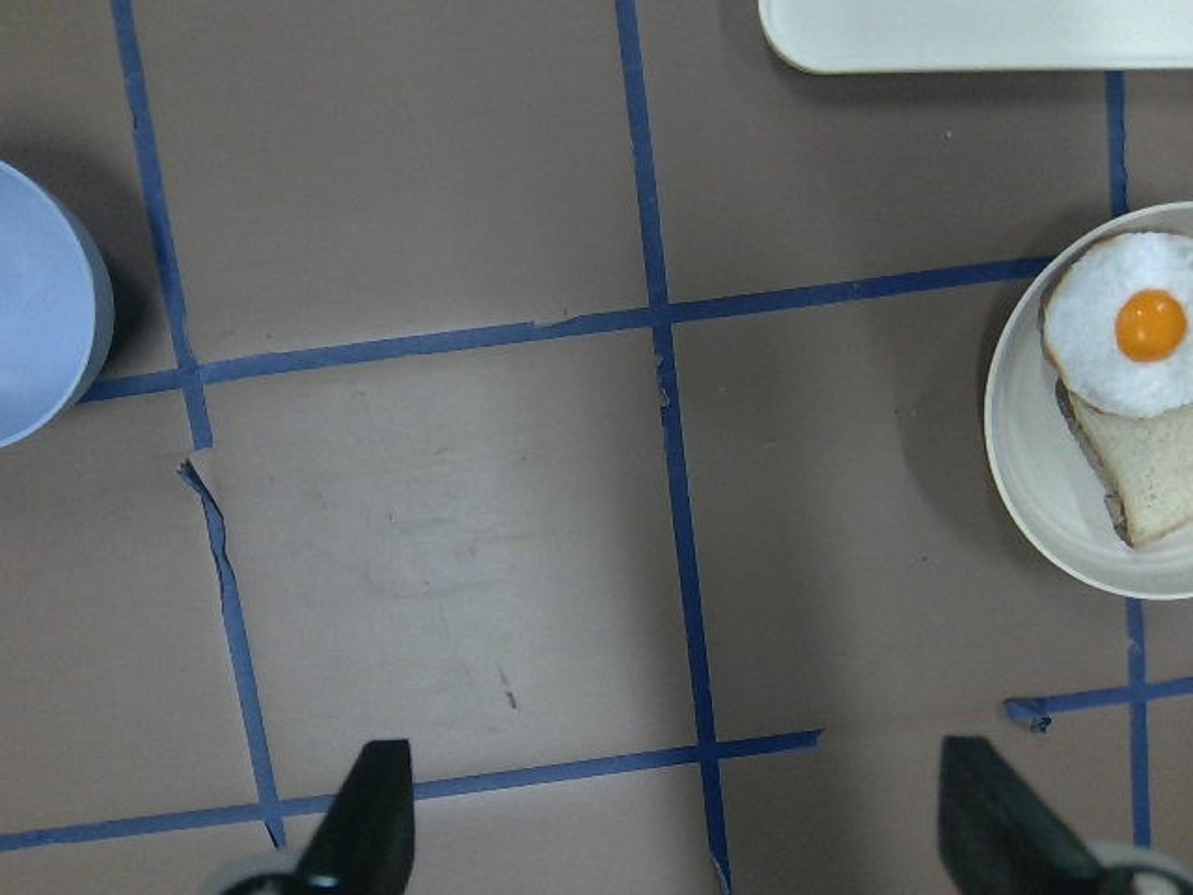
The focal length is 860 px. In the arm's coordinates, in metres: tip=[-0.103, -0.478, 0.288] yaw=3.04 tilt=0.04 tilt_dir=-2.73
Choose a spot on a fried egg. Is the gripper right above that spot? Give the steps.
Fried egg: at (1121, 308)
Where the gripper would land: (609, 508)
Offset right in the image ≈ 0.249 m
Offset up in the image ≈ 0.098 m
Image right, in the arm's axes = (cos(yaw), sin(yaw)) = (cos(3.04), sin(3.04)) = (-0.995, 0.101)
Image up, in the arm's axes = (-sin(yaw), cos(yaw)) = (-0.101, -0.995)
Move = offset right · image right + offset up · image up = 0.249 · (-0.995, 0.101) + 0.098 · (-0.101, -0.995) = (-0.258, -0.072) m
New position = tip + move = (-0.103, -0.478) + (-0.258, -0.072) = (-0.361, -0.550) m
Length of the move = √((-0.258)² + (-0.072)²) = 0.268 m
Lined up (within 0.02 m)? 0.268 ≥ 0.02, so no
